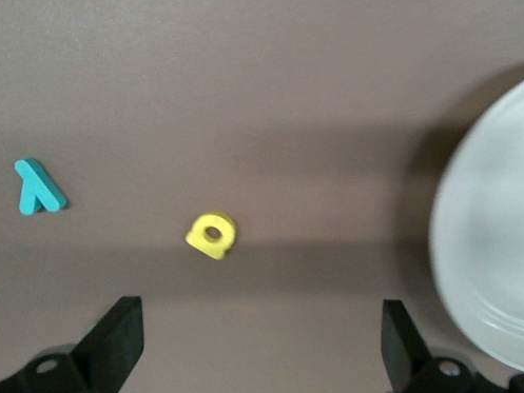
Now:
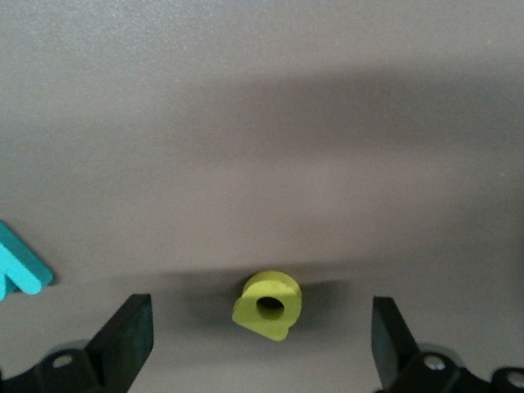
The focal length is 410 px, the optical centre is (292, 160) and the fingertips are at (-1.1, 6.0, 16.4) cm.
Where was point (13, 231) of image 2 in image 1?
[43, 168]
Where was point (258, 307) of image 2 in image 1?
[204, 232]
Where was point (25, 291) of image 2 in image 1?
[48, 209]
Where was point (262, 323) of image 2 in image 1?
[205, 245]
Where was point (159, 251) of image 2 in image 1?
[142, 189]
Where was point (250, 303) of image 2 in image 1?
[199, 230]
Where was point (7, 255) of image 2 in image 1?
[39, 183]
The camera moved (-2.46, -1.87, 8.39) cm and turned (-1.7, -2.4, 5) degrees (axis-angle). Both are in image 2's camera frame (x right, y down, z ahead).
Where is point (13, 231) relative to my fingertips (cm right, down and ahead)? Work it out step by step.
In image 1: (43, 168)
Lens distortion: small
With the camera's turn undone = (43, 168) rotated by (1.7, 2.4, -5) degrees = (67, 176)
Parallax in y = 176 - 231 = -55 px
Pixels from centre = 176 - 160 = 16 px
Depth = (focal length * move down - pixels from centre * move ahead) / parallax = (410 * (-1.87) - 16 * 8.39) / (-55) = (-766.7 - 134.24) / (-55) = -900.94 / (-55) = 16.4 cm
Right of the camera ≈ -11.3 cm
Down from the camera ≈ 2.9 cm
Offset = (right, down, depth) - fingertips = (-11.3, 2.9, 16.4) - (-1.1, 6.0, 16.4) = (-10.2, -3.1, 0.0) cm
Between the fingers? no
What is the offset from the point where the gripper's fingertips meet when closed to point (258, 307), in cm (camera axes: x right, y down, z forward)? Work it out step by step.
In image 1: (204, 232)
Lens distortion: small
With the camera's turn undone = (204, 232) rotated by (1.7, 2.4, -5) degrees = (228, 226)
Parallax in y = 226 - 307 = -81 px
Pixels from centre = 226 - 160 = 66 px
Depth = (focal length * move down - pixels from centre * move ahead) / parallax = (410 * (-1.87) - 66 * 8.39) / (-81) = (-766.7 - 553.74) / (-81) = -1320.44 / (-81) = 16.3 cm
Right of the camera = (x - centre x) * depth / focal length = (258 - 292) * 16.3 / 410 = -1.4 cm
Down from the camera = (y - centre y) * depth / focal length = (307 - 160) * 16.3 / 410 = 5.8 cm
Offset = (right, down, depth) - fingertips = (-1.4, 5.8, 16.3) - (-1.1, 6.0, 16.4) = (-0.3, -0.2, -0.1) cm
Between the fingers? yes
